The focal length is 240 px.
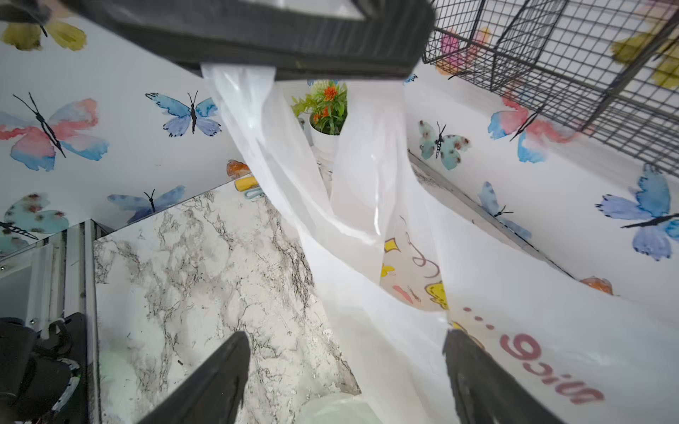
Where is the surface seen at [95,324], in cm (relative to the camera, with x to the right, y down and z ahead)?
(-39.9, 17.3, 38.4)

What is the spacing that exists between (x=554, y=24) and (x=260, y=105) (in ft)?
1.537

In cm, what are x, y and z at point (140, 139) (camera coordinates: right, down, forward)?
(-40.8, -13.5, 48.2)

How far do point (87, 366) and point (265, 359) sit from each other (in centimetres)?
26.1

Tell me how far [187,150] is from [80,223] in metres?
0.255

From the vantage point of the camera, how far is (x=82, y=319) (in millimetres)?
380

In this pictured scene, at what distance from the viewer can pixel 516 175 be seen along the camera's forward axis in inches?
18.61

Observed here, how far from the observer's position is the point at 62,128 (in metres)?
0.406

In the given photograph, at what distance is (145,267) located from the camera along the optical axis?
0.445 meters

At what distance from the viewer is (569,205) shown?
42.0 cm

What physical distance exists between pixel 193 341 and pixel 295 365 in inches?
6.57

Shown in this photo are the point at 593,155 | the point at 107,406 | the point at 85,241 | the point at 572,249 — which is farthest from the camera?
the point at 85,241

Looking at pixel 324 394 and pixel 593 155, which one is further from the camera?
pixel 593 155

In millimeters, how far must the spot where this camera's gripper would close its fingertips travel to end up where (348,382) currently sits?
303

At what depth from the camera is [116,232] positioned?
1.608 ft

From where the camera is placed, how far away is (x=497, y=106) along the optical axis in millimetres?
451

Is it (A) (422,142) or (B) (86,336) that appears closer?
(B) (86,336)

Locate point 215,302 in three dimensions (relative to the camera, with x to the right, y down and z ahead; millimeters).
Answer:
(-217, 147, 408)

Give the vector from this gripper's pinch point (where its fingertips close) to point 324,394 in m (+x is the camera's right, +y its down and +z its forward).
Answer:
(-0.025, 0.190, 0.238)

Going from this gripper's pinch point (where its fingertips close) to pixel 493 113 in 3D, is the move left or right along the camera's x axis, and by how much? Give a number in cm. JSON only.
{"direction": "right", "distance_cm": 29.6}

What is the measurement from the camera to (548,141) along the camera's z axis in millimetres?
407

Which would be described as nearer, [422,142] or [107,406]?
[107,406]

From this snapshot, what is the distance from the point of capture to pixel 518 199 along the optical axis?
0.487 metres

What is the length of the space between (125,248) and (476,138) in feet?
2.455

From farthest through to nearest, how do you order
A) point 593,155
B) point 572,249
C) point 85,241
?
point 85,241 > point 572,249 > point 593,155

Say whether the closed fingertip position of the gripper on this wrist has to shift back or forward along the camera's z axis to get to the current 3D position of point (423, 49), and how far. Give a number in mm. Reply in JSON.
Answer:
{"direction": "back", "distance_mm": 38}

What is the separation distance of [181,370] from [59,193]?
16.03 inches
